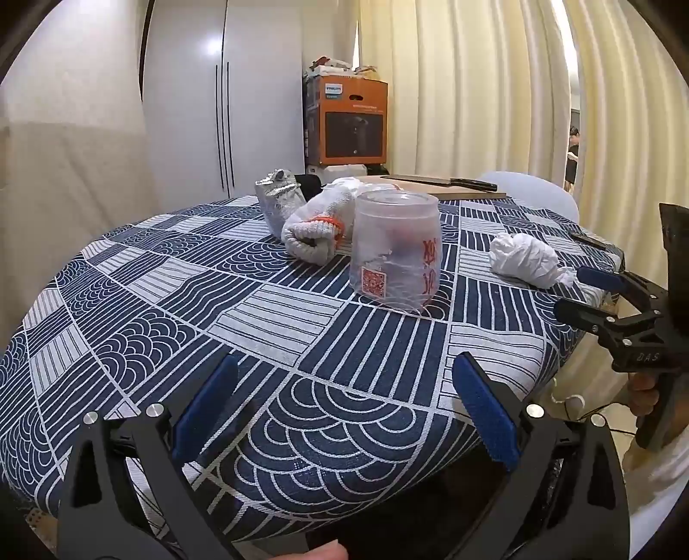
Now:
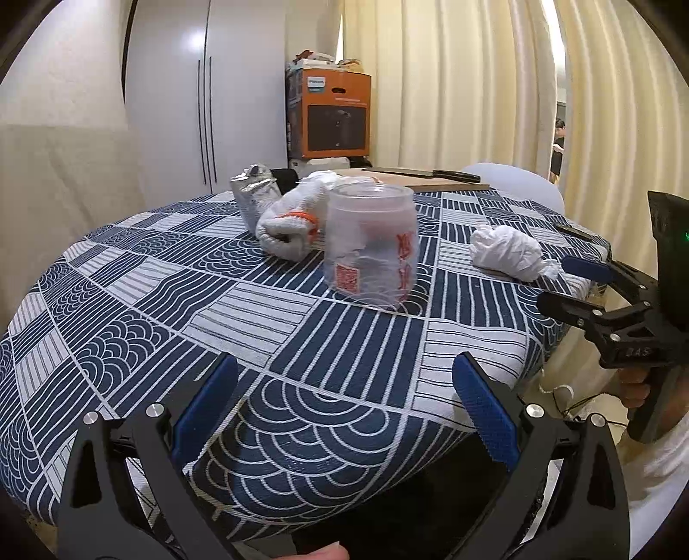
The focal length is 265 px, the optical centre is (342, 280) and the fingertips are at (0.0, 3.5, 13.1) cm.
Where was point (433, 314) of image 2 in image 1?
[455, 318]
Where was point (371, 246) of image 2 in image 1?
[396, 252]
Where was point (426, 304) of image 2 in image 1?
[448, 308]
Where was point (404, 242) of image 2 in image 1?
[430, 248]
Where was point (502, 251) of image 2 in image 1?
[520, 259]
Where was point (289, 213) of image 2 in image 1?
[315, 217]
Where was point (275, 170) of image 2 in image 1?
[298, 176]
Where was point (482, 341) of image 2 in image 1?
[502, 344]
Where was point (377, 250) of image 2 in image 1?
[401, 256]
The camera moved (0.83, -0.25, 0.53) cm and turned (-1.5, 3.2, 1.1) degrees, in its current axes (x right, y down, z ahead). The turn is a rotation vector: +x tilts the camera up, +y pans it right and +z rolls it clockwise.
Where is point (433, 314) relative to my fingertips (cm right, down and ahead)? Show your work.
Match in image 1: (455, 318)
Lens distortion: small
With the camera's turn undone = (455, 318) rotated by (1.5, -3.2, -1.1) degrees = (438, 308)
Disparity in y = 308 − 314 = -6 px, too small to triangulate
Depth ≈ 17.2 cm
Right of the camera ≈ 6.2 cm
Down from the camera ≈ 2.3 cm
Offset = (right, down, depth) − fingertips = (6.2, 2.3, 17.2) − (0.0, 3.5, 13.1) = (6.2, -1.2, 4.1) cm
Between the fingers? no
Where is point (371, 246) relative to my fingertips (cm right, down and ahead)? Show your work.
Match in image 1: (396, 252)
Lens distortion: too large to triangulate
Depth ≈ 16.0 cm
Right of the camera = (x − centre x) × depth / focal length = (371 − 342) × 16.0 / 265 = 1.8 cm
Down from the camera = (y − centre y) × depth / focal length = (246 − 280) × 16.0 / 265 = -2.1 cm
Offset = (right, down, depth) − fingertips = (1.8, -2.1, 16.0) − (0.0, 3.5, 13.1) = (1.8, -5.6, 2.9) cm
Between the fingers? no
